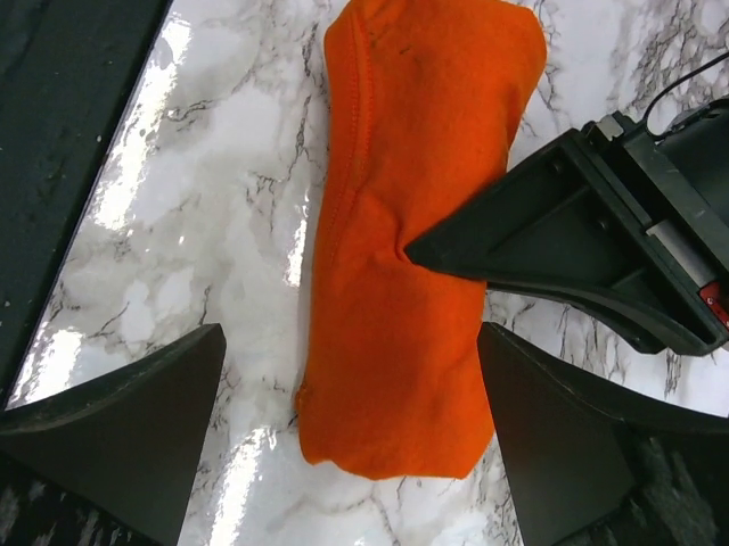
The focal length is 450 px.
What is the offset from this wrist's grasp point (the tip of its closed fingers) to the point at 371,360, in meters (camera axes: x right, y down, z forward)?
(0.008, 0.018, 0.049)

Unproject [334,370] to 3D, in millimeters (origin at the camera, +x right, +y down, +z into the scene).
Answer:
(-15, 43, 201)

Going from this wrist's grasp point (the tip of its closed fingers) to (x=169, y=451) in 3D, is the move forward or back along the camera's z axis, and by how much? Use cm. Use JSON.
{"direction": "back", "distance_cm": 4.0}

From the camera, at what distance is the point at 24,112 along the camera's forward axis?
19.2 cm

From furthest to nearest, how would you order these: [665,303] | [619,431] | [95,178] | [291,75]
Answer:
[291,75] > [95,178] > [665,303] > [619,431]

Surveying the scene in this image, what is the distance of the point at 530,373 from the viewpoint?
0.104m

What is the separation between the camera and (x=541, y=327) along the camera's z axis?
0.919ft

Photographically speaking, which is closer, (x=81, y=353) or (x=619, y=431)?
(x=619, y=431)

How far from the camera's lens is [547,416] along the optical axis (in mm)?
95

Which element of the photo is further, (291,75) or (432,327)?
(291,75)

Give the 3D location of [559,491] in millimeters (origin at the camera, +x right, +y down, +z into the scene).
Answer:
(39, 44, 89)

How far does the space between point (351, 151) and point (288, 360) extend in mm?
106

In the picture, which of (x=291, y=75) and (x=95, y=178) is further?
(x=291, y=75)

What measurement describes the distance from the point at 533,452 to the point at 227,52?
22.2cm

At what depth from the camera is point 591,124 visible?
181 mm

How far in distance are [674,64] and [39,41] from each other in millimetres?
407

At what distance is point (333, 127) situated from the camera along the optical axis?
207mm

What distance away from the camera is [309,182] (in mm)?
234

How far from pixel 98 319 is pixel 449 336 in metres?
0.156

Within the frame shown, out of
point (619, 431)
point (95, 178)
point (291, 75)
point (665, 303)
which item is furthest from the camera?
point (291, 75)

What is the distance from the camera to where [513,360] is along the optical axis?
11.7 cm

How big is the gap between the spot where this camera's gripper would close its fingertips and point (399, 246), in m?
0.064

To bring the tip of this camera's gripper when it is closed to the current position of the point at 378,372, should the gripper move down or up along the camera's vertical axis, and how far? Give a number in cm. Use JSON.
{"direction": "down", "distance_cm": 2.3}

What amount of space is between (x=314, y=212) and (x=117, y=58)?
11.5cm

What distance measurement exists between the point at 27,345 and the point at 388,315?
0.508ft

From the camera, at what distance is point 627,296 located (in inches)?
6.94

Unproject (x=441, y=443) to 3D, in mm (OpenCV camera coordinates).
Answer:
(32, 73, 194)
